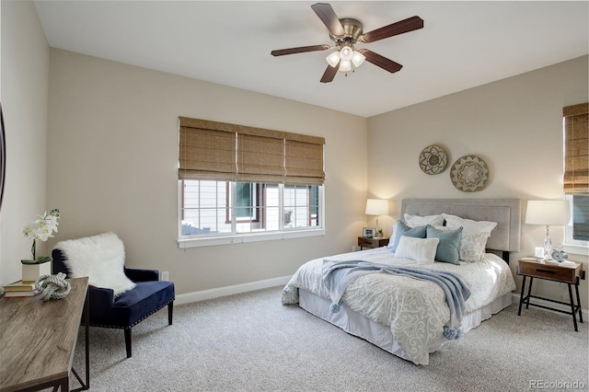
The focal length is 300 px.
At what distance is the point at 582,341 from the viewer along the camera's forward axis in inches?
107

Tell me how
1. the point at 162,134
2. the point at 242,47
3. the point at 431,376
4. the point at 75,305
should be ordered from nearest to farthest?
the point at 75,305, the point at 431,376, the point at 242,47, the point at 162,134

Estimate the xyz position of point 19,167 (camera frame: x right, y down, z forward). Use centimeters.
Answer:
(-196, -21, 216)

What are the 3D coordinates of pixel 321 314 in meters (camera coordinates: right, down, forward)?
(0.29, 1.26, 3.24)

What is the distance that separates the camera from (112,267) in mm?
2859

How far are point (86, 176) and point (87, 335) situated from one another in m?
1.70

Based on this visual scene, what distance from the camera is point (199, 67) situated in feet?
11.3

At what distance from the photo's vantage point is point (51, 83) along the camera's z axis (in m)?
2.98

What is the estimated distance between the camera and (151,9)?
2400mm

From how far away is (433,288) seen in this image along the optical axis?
2.53 meters

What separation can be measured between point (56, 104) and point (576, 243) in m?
5.63

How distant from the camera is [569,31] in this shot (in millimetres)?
2721

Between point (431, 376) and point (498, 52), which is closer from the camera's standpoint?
point (431, 376)

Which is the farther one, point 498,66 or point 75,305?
point 498,66

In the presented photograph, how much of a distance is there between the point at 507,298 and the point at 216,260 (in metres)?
3.56

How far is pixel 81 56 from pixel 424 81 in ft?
12.8

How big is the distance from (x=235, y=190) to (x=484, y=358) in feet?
10.5

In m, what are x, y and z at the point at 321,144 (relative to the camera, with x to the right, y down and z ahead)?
(0.44, -0.84, 4.91)

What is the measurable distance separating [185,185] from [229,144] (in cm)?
78

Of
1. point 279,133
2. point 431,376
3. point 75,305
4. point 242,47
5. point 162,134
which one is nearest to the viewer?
point 75,305

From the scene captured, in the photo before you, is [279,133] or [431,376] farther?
[279,133]

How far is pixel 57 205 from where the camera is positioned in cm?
299

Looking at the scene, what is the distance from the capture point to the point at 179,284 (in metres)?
3.65
